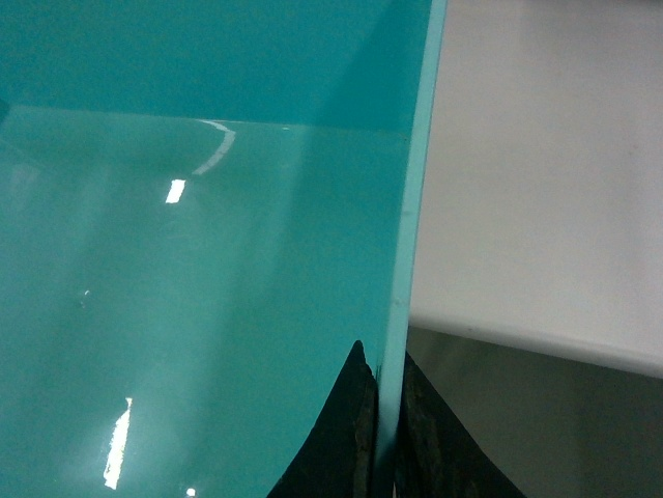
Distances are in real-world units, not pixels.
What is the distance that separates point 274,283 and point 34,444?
4.78 inches

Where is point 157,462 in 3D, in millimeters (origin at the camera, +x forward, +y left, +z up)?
(169, 73, -83)

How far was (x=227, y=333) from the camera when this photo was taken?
184 millimetres

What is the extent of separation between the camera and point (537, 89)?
402 mm

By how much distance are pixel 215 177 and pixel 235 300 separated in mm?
66

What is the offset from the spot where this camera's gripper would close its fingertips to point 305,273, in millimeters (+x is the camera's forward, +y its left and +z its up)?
(89, 24, 16)

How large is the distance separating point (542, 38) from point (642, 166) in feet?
0.610

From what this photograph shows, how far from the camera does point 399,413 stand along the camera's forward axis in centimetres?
7.9

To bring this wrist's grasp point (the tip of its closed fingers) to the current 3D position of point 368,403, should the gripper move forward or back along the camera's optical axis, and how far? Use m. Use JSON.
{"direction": "back", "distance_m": 0.023}

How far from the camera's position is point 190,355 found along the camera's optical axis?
0.602 ft

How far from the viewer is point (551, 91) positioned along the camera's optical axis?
402 mm

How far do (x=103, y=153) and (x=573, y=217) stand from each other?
340 millimetres

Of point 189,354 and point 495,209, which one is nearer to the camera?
point 189,354

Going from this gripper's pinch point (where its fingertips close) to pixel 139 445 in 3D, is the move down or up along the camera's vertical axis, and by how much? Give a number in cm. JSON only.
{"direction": "down", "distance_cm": 5.5}

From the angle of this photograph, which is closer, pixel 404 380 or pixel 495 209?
pixel 404 380

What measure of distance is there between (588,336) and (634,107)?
9.10 inches

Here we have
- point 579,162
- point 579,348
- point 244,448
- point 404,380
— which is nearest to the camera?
point 404,380

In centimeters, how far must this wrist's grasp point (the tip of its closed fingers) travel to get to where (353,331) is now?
8.0

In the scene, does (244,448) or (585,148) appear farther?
(585,148)

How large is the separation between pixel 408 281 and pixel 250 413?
0.115 meters

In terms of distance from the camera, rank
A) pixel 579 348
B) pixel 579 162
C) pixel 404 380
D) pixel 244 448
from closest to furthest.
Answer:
pixel 404 380, pixel 244 448, pixel 579 348, pixel 579 162

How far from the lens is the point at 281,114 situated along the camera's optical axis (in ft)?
0.684

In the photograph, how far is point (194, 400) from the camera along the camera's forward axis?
176mm

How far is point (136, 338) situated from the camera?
19.0 centimetres

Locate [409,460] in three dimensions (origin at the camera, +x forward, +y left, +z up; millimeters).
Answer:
(77, -13, -37)

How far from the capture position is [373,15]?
0.504ft

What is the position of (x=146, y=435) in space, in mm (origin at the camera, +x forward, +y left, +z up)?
(174, 80, -74)
